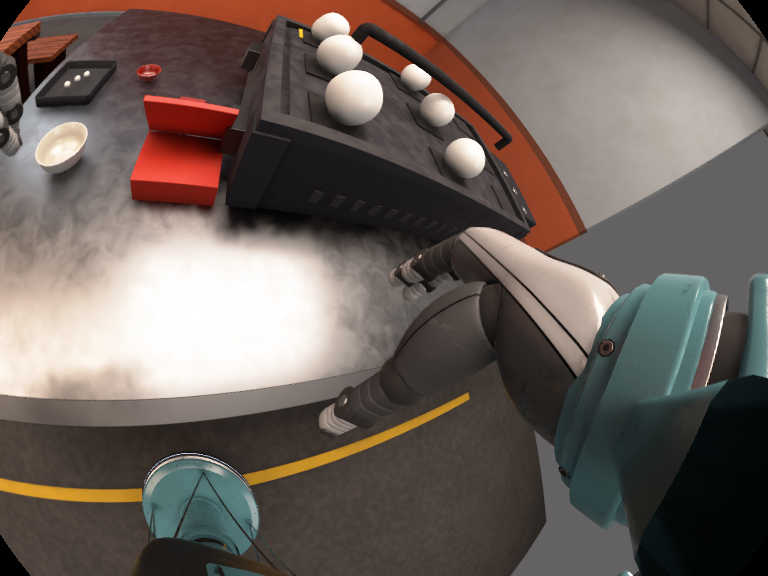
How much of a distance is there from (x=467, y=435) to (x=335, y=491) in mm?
1198

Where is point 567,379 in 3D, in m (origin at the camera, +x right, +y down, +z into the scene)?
(0.040, 0.020, 0.048)

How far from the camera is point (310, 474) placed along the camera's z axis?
1.122 metres

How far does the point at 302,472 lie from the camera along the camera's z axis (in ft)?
3.621

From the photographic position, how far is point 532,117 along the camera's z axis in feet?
6.685

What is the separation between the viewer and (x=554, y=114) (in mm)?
1862

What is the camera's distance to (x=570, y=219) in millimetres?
1883

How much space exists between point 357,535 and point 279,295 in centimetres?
148.2

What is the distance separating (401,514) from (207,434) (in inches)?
48.32

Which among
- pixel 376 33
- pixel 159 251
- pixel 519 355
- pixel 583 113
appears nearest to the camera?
pixel 519 355

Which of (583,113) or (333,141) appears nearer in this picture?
(333,141)

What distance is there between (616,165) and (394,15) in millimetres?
3218

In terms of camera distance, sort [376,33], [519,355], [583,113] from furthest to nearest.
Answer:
[583,113], [376,33], [519,355]

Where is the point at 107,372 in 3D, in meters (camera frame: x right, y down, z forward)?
(-0.418, 0.128, 0.250)

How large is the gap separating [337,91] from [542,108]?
8.611ft

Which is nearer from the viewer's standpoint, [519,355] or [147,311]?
[519,355]

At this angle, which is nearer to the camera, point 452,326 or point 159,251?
point 452,326

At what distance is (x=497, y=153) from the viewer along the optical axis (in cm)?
237.4

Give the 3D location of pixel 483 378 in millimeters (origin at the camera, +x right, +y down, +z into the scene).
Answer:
(909, 827, 2309)

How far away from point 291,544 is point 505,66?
14.227 feet

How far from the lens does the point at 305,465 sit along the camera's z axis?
112.0cm

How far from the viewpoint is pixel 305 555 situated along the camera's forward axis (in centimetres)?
87.7

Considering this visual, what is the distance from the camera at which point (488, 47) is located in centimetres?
225.8
